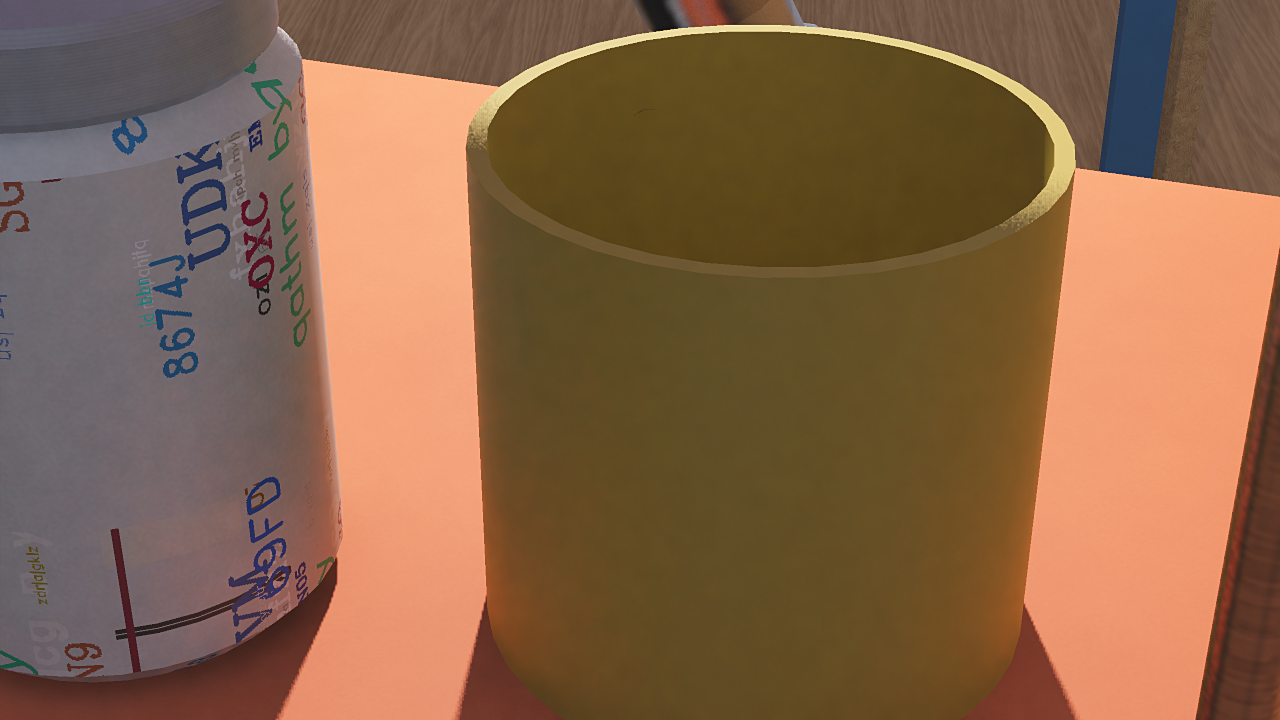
Q: Distance of the spot at pixel (731,431) from camera < 20cm?
A: Yes
B: No
A: B: No
Q: Distance of the mug at (762,404) from camera < 50cm?
A: Yes
B: No
A: A: Yes
Q: Distance of the spot at pixel (1111,489) from camera < 70cm?
A: Yes
B: No
A: A: Yes
Q: Distance of the spot at pixel (1253,204) from camera < 27cm?
A: Yes
B: No
A: B: No
